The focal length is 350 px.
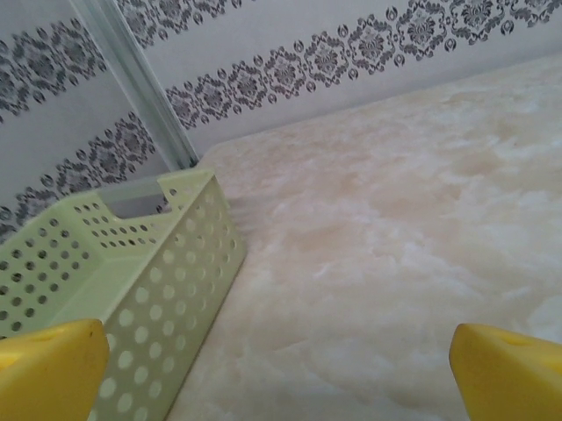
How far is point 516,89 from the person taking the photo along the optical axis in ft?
1.179

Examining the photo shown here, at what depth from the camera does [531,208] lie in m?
0.230

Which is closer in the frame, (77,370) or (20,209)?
(77,370)

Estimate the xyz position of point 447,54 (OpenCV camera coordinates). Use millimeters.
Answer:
(214, -197, 424)

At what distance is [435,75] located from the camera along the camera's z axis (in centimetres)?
44.1

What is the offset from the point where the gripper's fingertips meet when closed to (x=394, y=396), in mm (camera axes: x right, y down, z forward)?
(58, 56, 74)

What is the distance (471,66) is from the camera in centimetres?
42.5

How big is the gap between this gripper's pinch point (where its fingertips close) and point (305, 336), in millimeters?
129

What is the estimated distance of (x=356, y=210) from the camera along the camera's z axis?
0.976ft

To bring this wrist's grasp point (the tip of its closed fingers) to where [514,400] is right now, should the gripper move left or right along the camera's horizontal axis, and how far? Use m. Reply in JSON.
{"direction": "right", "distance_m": 0.049}

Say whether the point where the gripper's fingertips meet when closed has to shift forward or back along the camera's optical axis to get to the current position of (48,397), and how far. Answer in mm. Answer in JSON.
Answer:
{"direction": "back", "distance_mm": 21}

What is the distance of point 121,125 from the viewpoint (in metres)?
0.496

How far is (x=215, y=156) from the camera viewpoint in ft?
1.716

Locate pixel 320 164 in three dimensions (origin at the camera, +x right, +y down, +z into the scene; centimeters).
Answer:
(5.0, -5.5, 38.6)

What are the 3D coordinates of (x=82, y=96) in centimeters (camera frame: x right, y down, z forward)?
(-24.8, -15.2, 44.2)

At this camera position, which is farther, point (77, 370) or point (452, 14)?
point (452, 14)

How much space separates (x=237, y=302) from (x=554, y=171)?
252 millimetres

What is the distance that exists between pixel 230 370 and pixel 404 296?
4.61 inches

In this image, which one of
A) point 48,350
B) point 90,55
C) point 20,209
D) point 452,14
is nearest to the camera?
point 48,350

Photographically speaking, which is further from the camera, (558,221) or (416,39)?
(416,39)

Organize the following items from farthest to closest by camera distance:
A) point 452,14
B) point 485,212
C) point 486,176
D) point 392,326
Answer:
1. point 452,14
2. point 486,176
3. point 485,212
4. point 392,326

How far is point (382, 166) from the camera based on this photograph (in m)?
0.337

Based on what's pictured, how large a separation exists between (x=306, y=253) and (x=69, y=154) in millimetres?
322

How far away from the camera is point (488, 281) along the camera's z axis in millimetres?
199

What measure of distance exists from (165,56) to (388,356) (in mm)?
496

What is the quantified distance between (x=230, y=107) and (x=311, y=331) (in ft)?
1.334

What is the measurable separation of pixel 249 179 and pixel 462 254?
0.850 feet
